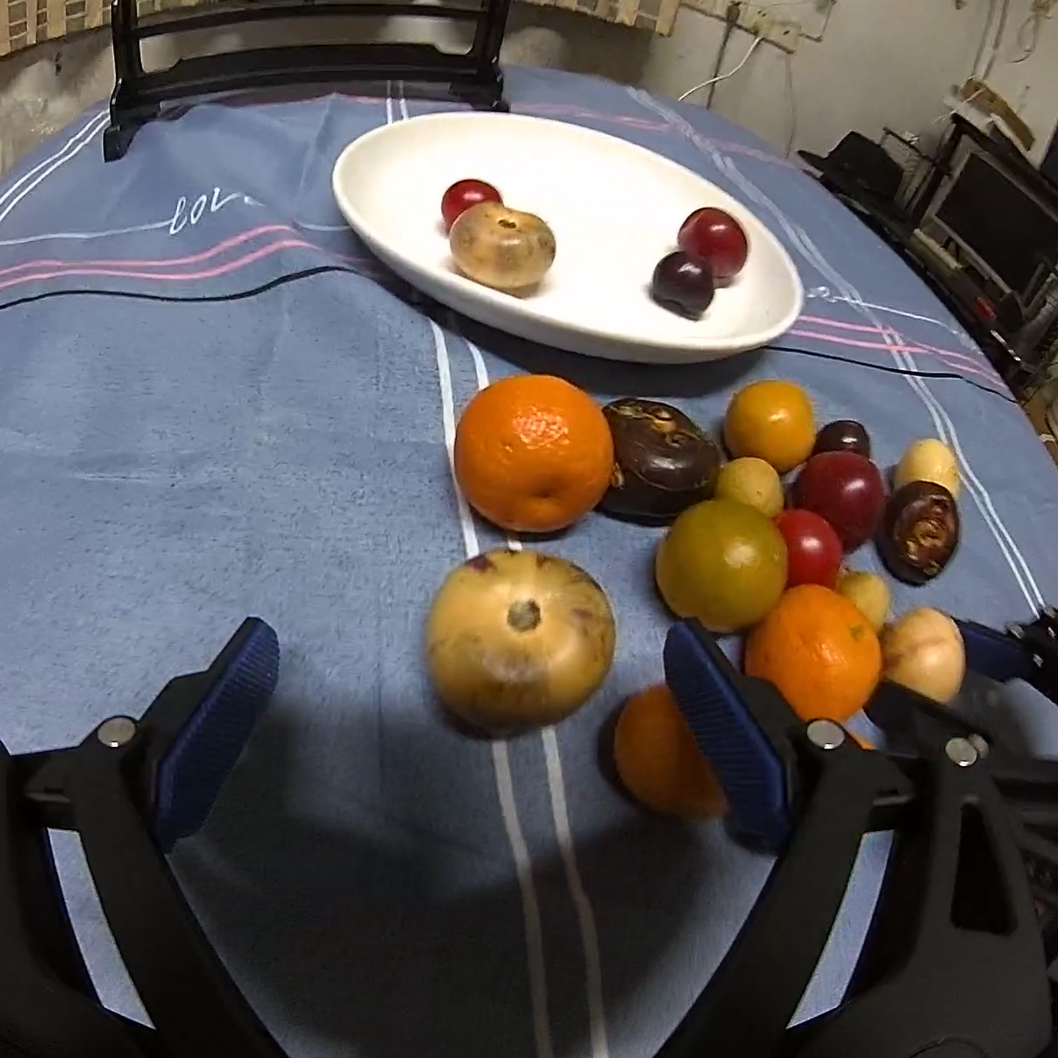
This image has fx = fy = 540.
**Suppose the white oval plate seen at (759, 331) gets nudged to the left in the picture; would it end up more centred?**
Yes

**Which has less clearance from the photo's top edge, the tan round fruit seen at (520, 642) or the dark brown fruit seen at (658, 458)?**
The dark brown fruit

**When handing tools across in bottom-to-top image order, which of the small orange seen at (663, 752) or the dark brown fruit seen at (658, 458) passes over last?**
The dark brown fruit

